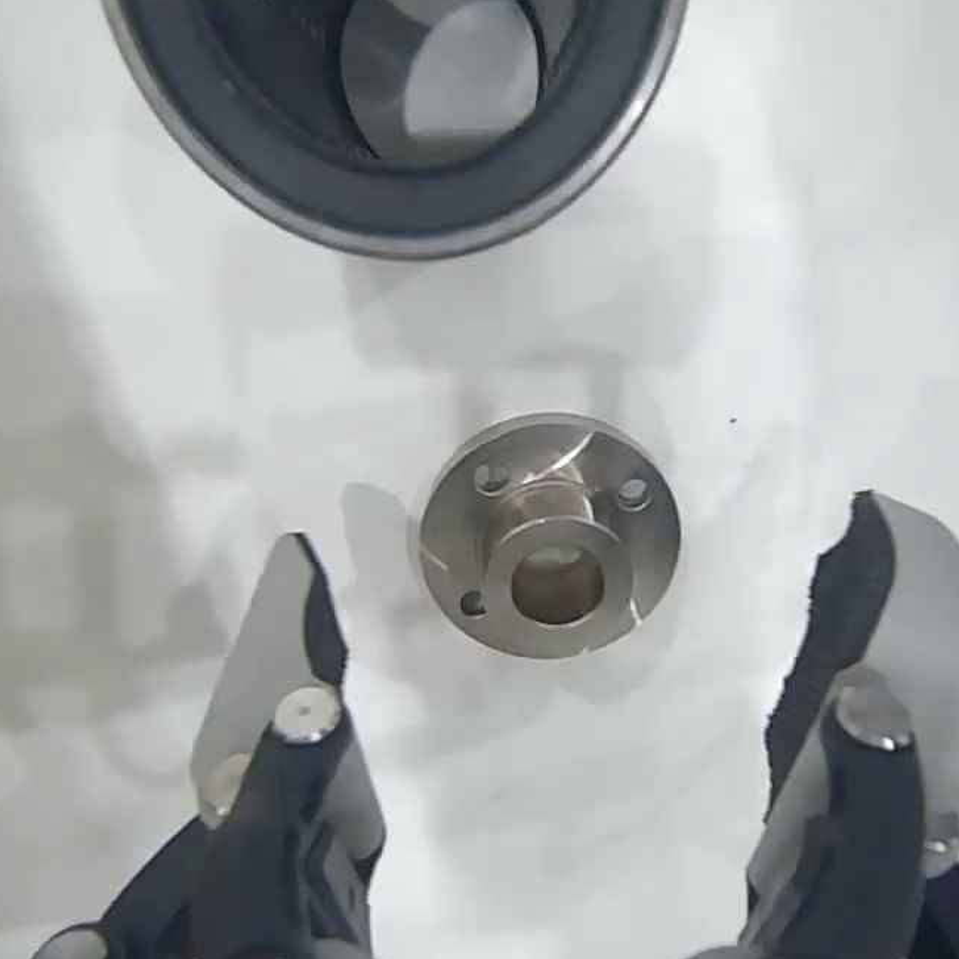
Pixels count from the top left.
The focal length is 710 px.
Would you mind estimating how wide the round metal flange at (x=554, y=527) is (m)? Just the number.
0.055
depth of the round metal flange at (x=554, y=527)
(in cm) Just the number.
14.1
